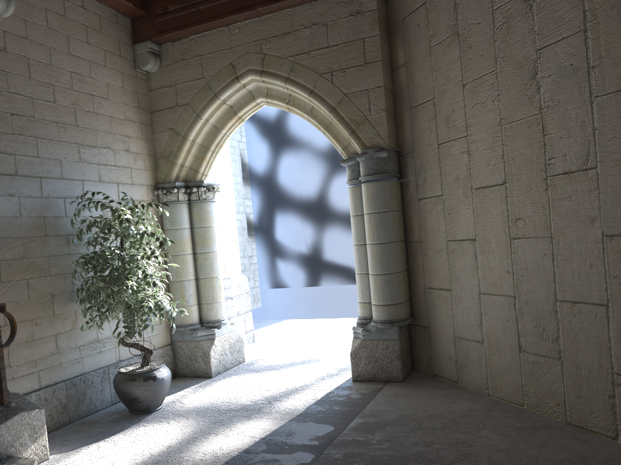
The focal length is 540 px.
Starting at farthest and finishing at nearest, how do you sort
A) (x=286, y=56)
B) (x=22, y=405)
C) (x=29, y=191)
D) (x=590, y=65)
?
1. (x=286, y=56)
2. (x=29, y=191)
3. (x=22, y=405)
4. (x=590, y=65)

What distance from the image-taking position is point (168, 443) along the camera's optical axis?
10.5 ft

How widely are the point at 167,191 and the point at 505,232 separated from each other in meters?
2.89

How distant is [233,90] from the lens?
4.48 metres

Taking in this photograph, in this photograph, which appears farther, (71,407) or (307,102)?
(307,102)

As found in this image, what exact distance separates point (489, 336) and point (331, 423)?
115 cm

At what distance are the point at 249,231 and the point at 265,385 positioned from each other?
270 cm

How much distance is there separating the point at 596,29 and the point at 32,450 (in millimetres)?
3656

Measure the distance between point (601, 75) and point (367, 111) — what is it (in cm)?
176

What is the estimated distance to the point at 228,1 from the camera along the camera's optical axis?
4.25 m

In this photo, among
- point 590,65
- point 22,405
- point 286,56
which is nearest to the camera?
point 590,65

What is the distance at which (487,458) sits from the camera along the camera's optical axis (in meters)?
2.60

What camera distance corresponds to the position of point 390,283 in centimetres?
401

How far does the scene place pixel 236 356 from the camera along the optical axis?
199 inches

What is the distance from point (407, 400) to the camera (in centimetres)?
359

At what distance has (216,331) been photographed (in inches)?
188

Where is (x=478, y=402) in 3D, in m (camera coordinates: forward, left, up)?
(3.43, -1.07, -0.93)

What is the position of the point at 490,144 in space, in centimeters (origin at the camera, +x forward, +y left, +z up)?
(328, -110, 69)

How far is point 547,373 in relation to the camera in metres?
3.03

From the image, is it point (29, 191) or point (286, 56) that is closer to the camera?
point (29, 191)

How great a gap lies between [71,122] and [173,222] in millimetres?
1177

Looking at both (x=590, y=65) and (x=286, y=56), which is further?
(x=286, y=56)

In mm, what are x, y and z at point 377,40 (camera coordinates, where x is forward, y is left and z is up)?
(3939, -491, 1591)
